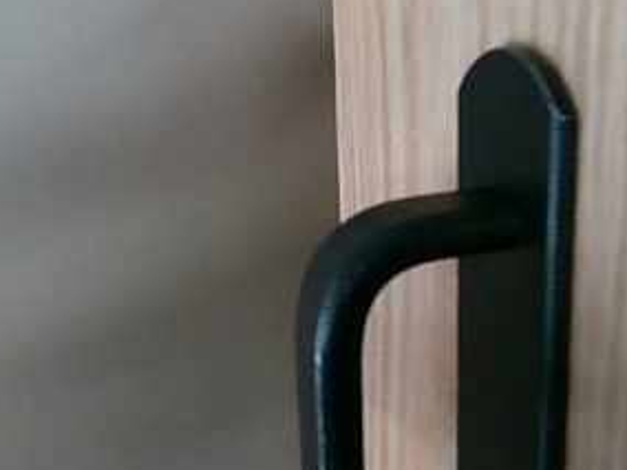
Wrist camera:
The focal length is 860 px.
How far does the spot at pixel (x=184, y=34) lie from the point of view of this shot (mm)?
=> 350 millimeters or so.
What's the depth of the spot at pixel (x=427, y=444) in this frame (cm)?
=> Estimated at 18.6 centimeters.
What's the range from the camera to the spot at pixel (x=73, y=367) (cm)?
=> Close to 37.1 centimeters.
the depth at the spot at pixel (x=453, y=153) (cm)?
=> About 17.1 centimeters.
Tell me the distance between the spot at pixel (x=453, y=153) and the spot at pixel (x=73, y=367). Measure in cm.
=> Roughly 25.2 centimeters.
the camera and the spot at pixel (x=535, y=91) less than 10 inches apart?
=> Yep.
